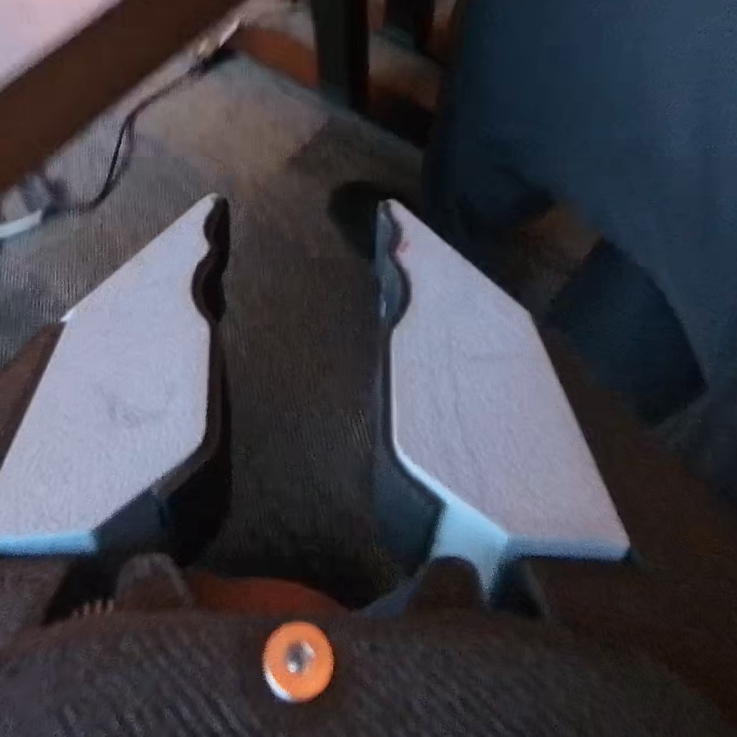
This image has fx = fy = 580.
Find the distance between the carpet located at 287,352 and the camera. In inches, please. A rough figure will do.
33

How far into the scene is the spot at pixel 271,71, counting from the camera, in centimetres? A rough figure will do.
103

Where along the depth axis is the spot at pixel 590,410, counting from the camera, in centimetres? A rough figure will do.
8

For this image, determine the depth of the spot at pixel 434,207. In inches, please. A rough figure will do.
19

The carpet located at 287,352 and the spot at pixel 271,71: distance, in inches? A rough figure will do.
23

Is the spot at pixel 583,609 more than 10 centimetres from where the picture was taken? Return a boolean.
False

